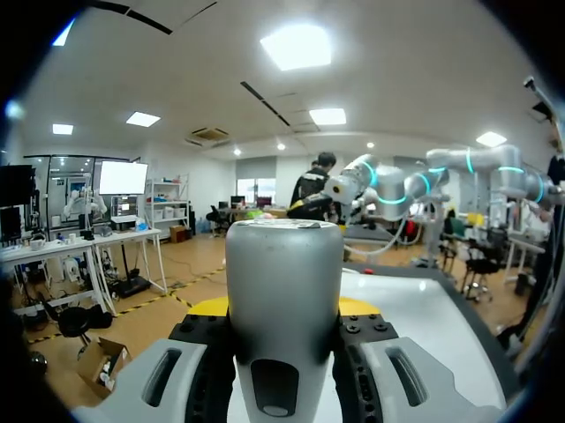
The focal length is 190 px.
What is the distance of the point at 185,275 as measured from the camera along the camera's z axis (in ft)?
7.381

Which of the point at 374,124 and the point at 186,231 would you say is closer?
the point at 374,124

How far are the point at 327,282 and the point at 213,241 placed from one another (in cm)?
469.6

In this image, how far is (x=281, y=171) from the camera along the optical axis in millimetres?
5331

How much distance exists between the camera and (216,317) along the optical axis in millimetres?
75

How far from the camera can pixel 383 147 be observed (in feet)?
13.310

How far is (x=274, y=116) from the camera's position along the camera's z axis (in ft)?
10.189

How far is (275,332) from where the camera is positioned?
0.065 metres

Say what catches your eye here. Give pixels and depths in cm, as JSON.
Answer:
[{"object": "probe", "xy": [282, 292], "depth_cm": 6.5}]

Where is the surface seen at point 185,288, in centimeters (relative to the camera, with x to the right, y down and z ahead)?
(-120.2, 84.3, 188.0)

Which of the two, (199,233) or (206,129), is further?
(199,233)

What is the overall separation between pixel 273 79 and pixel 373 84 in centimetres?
134.3

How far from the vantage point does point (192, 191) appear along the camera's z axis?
4741 millimetres

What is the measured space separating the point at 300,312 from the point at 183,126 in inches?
165.68

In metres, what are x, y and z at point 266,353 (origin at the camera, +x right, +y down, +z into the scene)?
(-0.009, 0.059, 0.065)

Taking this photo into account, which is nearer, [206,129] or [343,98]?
[343,98]

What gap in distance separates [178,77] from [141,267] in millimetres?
2819

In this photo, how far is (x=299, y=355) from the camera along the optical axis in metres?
0.065
